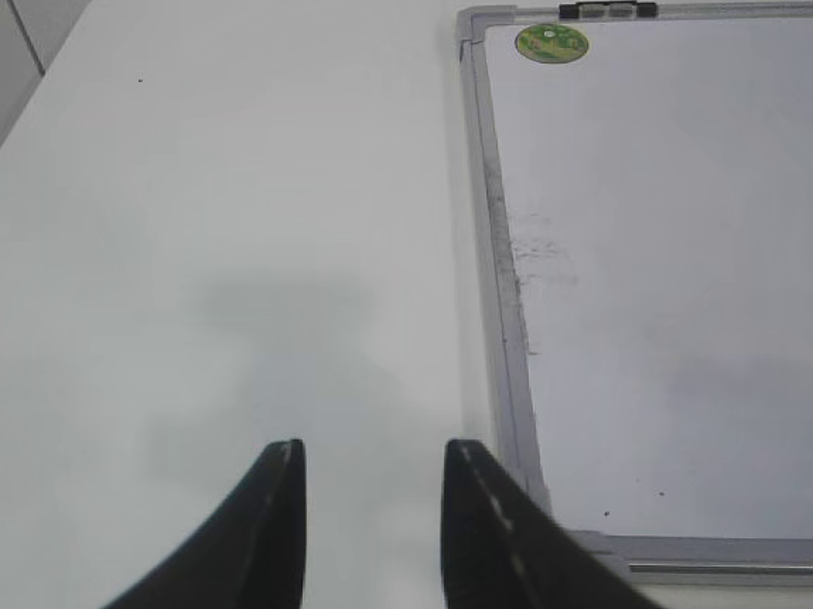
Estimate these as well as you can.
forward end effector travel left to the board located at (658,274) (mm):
273
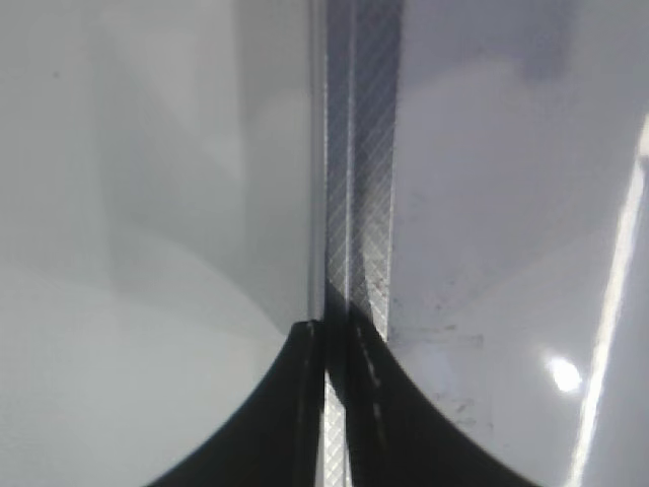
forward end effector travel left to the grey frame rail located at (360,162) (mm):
18
